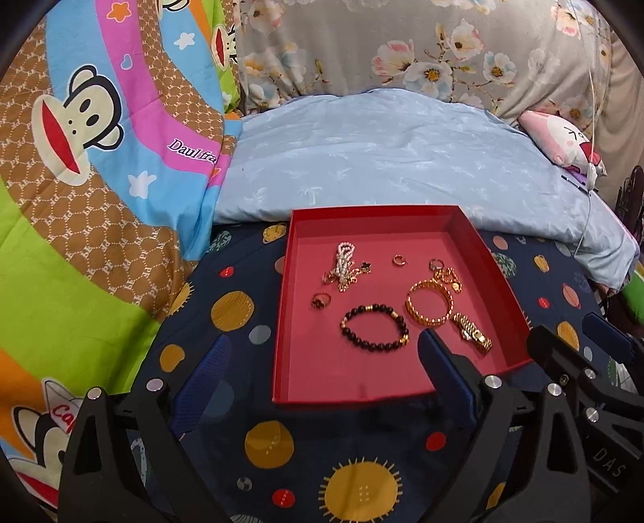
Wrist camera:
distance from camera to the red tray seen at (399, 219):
33 centimetres
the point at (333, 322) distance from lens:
26 centimetres
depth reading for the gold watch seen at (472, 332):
22 centimetres
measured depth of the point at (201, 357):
9 centimetres
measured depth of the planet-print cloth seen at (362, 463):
15 centimetres
